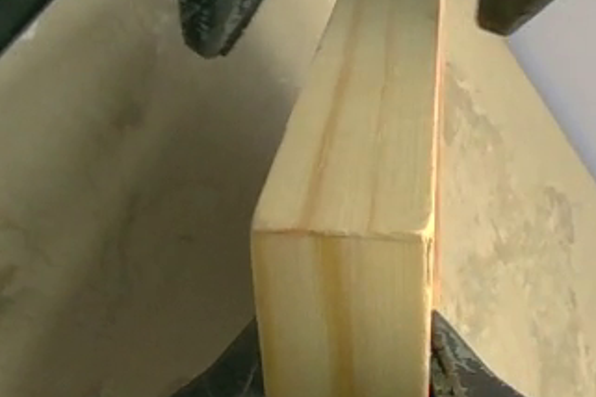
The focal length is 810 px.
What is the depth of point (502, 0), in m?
0.21
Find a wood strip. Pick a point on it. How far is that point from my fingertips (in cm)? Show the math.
Where the fingertips would meet: pixel (357, 330), depth ≈ 14.8 cm
Wood strip: pixel (344, 214), depth ≈ 8.9 cm
Ahead = object depth − fingertip depth = 8.9 − 14.8 = -5.9 cm
Right of the fingertips ≈ -0.1 cm
Down from the fingertips ≈ -2.3 cm
Straight-line distance = √(ahead² + right² + down²) = √((-5.9)² + (-0.1)² + (-2.3)²) = 6.3 cm
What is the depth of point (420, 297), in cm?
9.1
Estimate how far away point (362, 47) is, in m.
0.13
